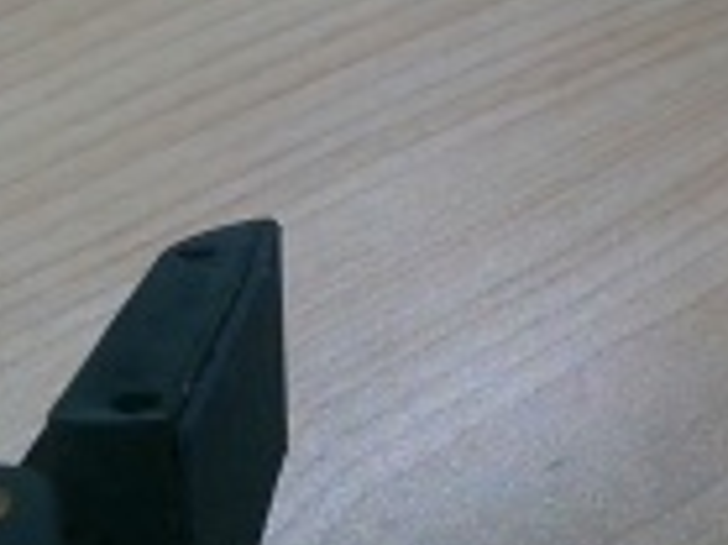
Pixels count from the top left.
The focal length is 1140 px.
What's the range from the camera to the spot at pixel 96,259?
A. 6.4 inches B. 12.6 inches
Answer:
A.
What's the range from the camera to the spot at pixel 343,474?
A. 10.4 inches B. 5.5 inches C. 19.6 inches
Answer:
B.
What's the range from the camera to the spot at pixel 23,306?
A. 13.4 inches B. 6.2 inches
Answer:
B.
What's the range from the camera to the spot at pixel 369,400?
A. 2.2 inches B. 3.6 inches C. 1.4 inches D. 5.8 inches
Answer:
D.
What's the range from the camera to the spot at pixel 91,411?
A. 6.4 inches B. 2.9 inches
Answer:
B.
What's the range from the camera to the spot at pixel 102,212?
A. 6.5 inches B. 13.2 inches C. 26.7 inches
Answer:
A.
